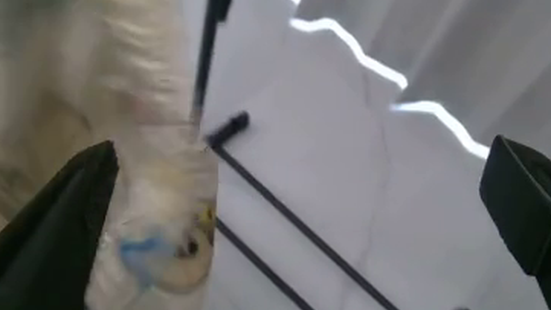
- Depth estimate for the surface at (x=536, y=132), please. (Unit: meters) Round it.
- 1.30 meters
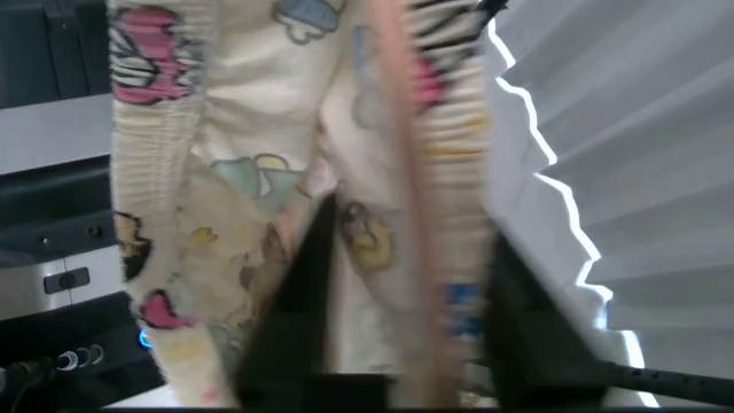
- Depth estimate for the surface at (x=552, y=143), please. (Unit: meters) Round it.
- 1.42 meters
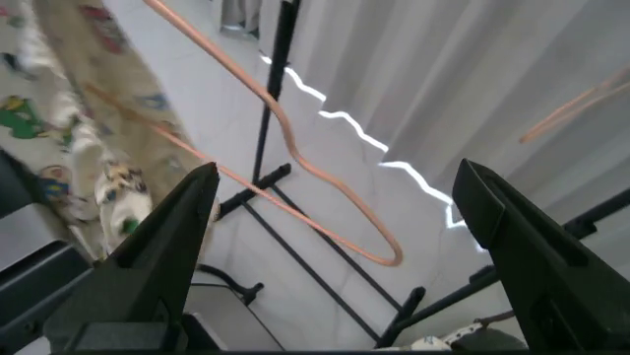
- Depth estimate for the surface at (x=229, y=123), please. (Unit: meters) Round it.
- 1.46 meters
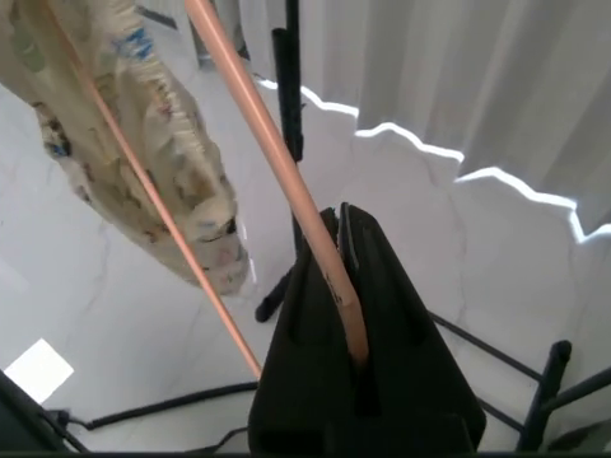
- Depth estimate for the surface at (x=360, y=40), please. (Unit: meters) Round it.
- 1.36 meters
